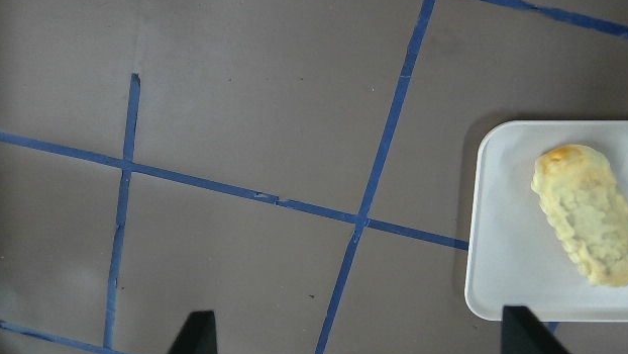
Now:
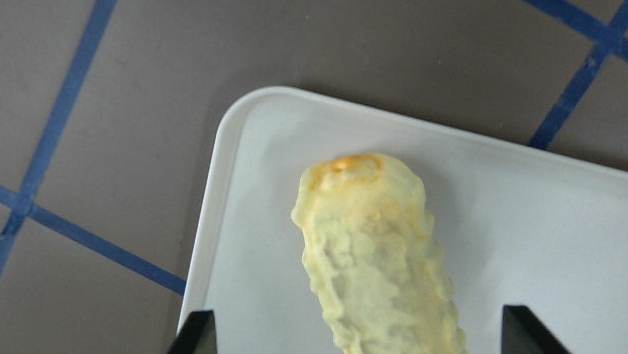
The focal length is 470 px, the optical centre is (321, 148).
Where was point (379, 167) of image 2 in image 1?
[580, 153]
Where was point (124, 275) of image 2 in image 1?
[425, 246]
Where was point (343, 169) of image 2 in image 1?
[560, 159]
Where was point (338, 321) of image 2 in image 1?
[572, 238]
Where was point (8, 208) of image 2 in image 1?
[353, 224]
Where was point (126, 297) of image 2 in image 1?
[428, 258]
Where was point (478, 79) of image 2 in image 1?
[618, 89]
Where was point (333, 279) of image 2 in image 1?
[567, 217]
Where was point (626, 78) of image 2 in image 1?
out of view
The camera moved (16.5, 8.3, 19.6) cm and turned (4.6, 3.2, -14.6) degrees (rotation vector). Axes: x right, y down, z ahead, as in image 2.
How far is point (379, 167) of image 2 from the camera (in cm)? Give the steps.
In image 1: (580, 153)
Lens distortion: small
With the camera's turn undone = (580, 153) rotated by (-4.6, -3.2, 14.6) degrees = (535, 251)
Shift in x = 535 - 379 = 156 px
Pixels from centre = 535 - 321 = 214 px
Depth = (focal length * move right - pixels from centre * move ahead) / shift = (470 * 16.5 - 214 * 19.6) / 156 = (7755 - 4194.4) / 156 = 3560.6 / 156 = 22.8 cm
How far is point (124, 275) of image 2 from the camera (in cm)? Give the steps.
In image 1: (425, 246)
Lens distortion: small
With the camera's turn undone = (425, 246) rotated by (-4.6, -3.2, 14.6) degrees = (367, 305)
Shift in x = 367 - 124 = 243 px
Pixels from centre = 367 - 321 = 46 px
Depth = (focal length * move right - pixels from centre * move ahead) / shift = (470 * 16.5 - 46 * 19.6) / 243 = (7755 - 901.6) / 243 = 6853.4 / 243 = 28.2 cm
